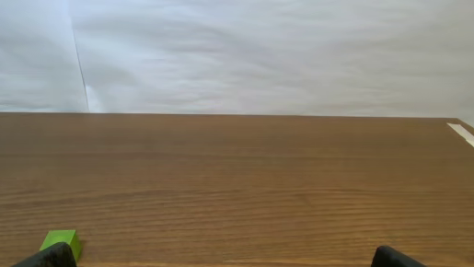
In which direction and by how much should the end effector translate sideways to align with the green cube? [millimetres] Return JSON. Use signs: + is right. Answer: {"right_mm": -168}
What is the depth gap between the gripper fingertips and the green cube, along the approach direction only? [millimetres] Return JSON. Answer: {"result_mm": 163}
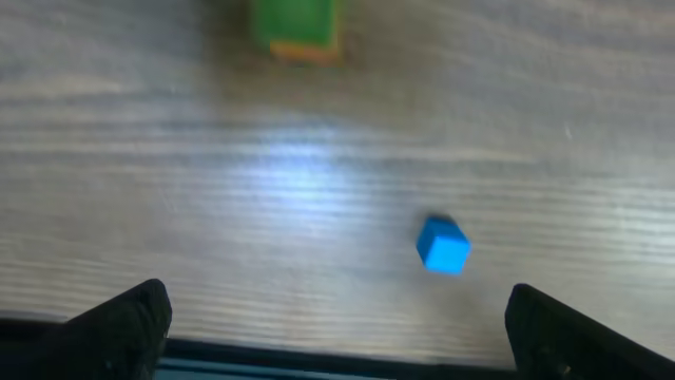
In which direction and by how much should the end effector translate sideways to align with the blue cube? [millimetres] Return JSON. Positive means right. Answer: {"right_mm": 71}
What is the depth gap between the gripper fingertips and the blue cube, along the approach direction only? [millimetres] Return JSON. Answer: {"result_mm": 116}
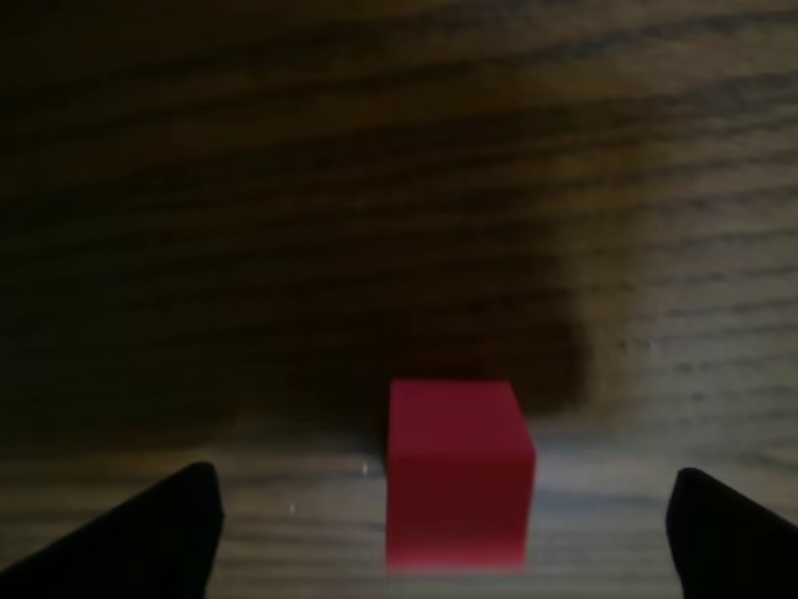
In which direction and by how much should the end effector translate sideways to align with the red cube? [millimetres] Return JSON. Positive means right. Answer: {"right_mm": 4}
